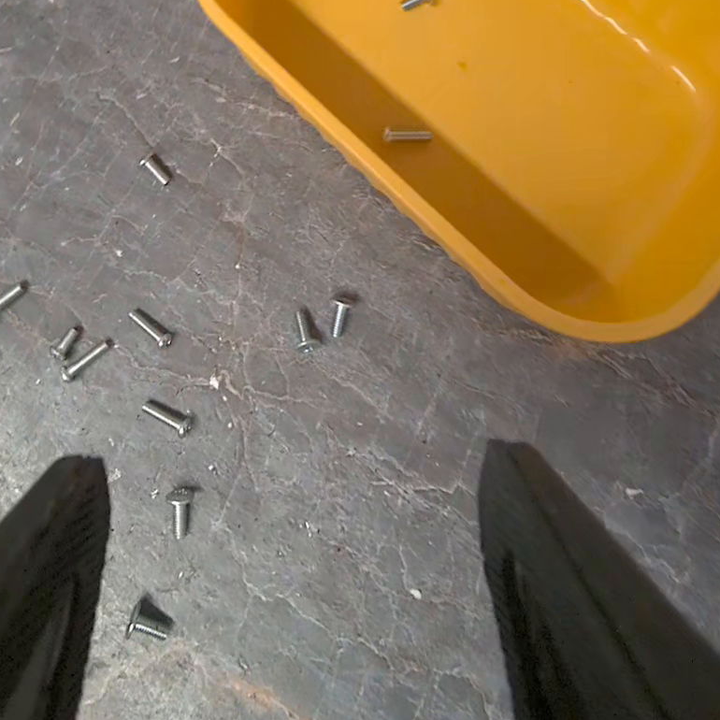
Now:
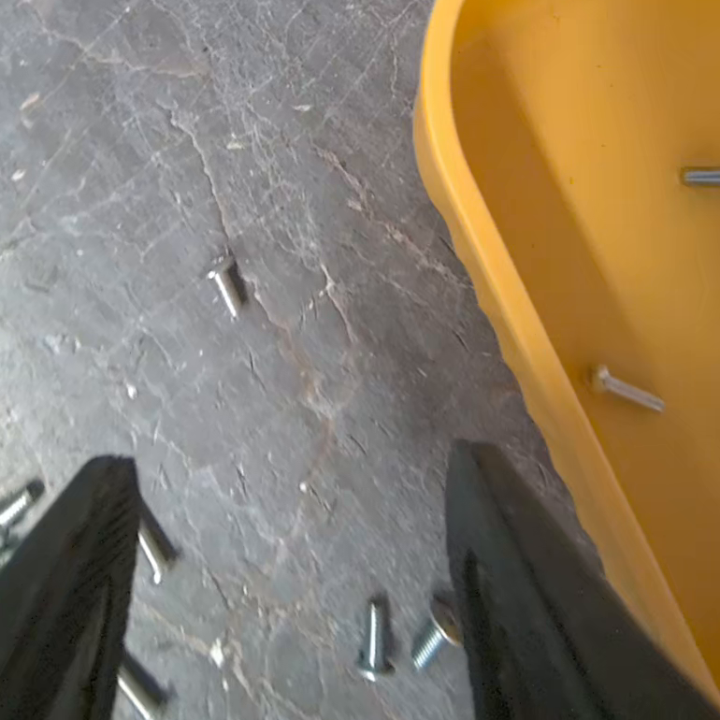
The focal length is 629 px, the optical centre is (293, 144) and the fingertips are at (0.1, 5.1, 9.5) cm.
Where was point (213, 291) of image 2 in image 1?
[151, 178]
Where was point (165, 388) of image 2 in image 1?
[139, 243]
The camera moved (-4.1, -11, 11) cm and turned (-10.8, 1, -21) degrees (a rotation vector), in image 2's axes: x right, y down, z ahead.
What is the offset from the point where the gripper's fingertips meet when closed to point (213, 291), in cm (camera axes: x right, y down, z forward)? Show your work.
Match in image 1: (151, 178)
Lens distortion: small
With the camera's turn undone = (151, 178) rotated by (10.8, -1, 21) degrees = (156, 5)
Parallax in y = 5 - 291 = -286 px
Pixels from centre = 5 - 144 = -139 px
Depth = (focal length * move down - pixels from centre * move ahead) / parallax = (629 * (-11) - (-139) * 11) / (-286) = (-6919 - (-1529)) / (-286) = -5390 / (-286) = 18.8 cm
Right of the camera ≈ -2.4 cm
Down from the camera ≈ 4.1 cm
Offset = (right, down, depth) - fingertips = (-2.4, 4.1, 18.8) - (0.1, 5.1, 9.5) = (-2.5, -1.0, 9.3) cm
Between the fingers? no
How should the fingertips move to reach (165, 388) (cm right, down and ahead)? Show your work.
Match in image 1: (139, 243)
Lens distortion: small
With the camera's turn undone = (139, 243) rotated by (10.8, -1, 21) degrees = (124, 63)
Parallax in y = 63 - 388 = -325 px
Pixels from centre = 63 - 144 = -81 px
Depth = (focal length * move down - pixels from centre * move ahead) / parallax = (629 * (-11) - (-81) * 11) / (-325) = (-6919 - (-891)) / (-325) = -6028 / (-325) = 18.5 cm
Right of the camera ≈ -3.8 cm
Down from the camera ≈ 6.7 cm
Offset = (right, down, depth) - fingertips = (-3.8, 6.7, 18.5) - (0.1, 5.1, 9.5) = (-3.9, 1.6, 9.0) cm
Between the fingers? no
